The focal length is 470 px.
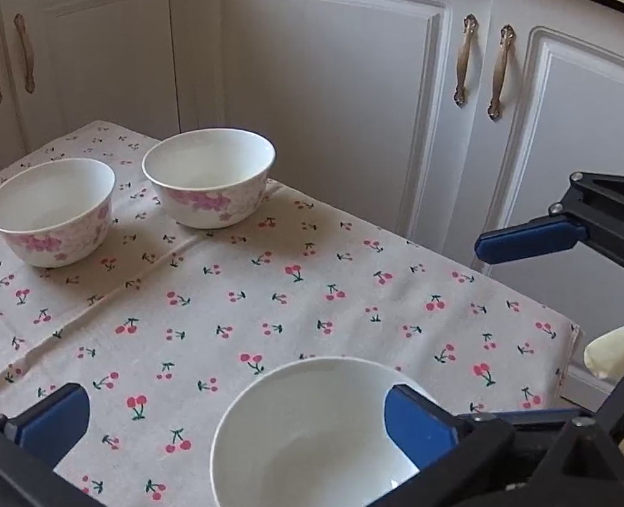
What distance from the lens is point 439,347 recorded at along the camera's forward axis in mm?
297

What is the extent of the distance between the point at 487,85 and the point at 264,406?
0.584 metres

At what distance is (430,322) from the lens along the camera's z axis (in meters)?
0.314

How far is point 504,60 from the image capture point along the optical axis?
56.3cm

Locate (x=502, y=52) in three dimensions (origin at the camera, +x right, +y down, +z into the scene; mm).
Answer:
(269, -274, 561)

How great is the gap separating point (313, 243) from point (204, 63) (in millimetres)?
684

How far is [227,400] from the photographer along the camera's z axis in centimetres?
25.6

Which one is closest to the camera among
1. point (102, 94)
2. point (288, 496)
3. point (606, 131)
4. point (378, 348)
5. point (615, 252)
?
point (615, 252)

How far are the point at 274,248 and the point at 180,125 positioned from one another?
2.532 feet

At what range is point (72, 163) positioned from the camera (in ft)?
1.191

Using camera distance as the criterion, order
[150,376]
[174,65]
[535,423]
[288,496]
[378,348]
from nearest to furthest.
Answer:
[535,423], [288,496], [150,376], [378,348], [174,65]

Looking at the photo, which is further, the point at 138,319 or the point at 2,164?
the point at 2,164

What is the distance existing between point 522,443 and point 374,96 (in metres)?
0.716

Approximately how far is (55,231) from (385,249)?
253 millimetres

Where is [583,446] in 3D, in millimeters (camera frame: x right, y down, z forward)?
(60, 40, 82)

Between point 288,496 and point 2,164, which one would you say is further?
point 2,164

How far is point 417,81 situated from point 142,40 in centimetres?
54.2

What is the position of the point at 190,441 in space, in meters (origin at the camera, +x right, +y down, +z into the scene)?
(-0.064, 0.102, 0.232)

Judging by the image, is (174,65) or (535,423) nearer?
(535,423)

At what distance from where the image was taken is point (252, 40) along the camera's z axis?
803mm

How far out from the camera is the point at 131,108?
878 mm

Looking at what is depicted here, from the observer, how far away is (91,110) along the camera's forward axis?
79.0cm

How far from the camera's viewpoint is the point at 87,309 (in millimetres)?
292
